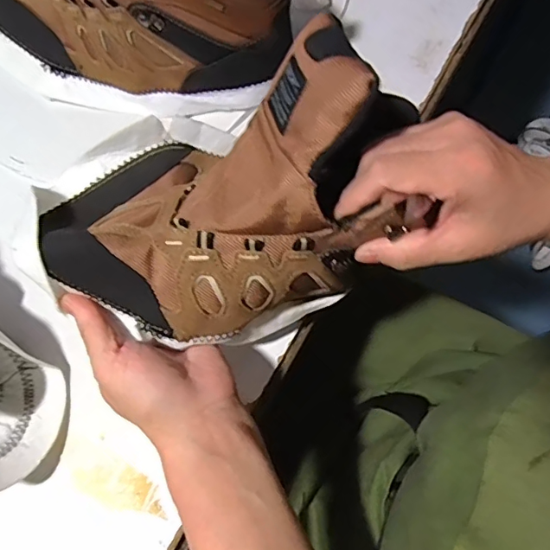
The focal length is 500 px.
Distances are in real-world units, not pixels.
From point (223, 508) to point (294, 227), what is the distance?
156 mm

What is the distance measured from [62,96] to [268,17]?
0.197 meters

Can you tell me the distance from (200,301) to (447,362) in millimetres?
302

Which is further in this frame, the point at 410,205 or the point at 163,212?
the point at 163,212

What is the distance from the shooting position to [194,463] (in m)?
0.270

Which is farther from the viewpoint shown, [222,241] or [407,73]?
[407,73]

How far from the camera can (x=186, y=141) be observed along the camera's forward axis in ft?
1.208

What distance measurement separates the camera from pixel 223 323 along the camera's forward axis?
0.307 meters

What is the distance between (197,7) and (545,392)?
330mm

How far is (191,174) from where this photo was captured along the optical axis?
352 mm

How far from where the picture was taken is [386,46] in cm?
49.1

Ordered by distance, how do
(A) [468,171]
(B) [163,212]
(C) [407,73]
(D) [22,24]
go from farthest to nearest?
(C) [407,73] → (D) [22,24] → (B) [163,212] → (A) [468,171]

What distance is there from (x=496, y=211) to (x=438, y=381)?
25.8 cm

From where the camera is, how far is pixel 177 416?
269 mm

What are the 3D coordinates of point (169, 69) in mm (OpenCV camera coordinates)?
(-85, -166, 412)

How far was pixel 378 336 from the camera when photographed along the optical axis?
567 millimetres

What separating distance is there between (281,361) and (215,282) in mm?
114

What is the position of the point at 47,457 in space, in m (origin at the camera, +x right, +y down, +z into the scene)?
(-0.155, 0.125, 0.340)

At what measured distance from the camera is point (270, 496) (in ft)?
0.924

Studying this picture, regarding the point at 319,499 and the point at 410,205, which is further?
the point at 319,499

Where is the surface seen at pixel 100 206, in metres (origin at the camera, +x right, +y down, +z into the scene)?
(-0.115, -0.045, 0.334)

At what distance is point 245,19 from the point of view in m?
0.374

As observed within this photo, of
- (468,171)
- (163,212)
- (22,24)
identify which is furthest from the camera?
(22,24)
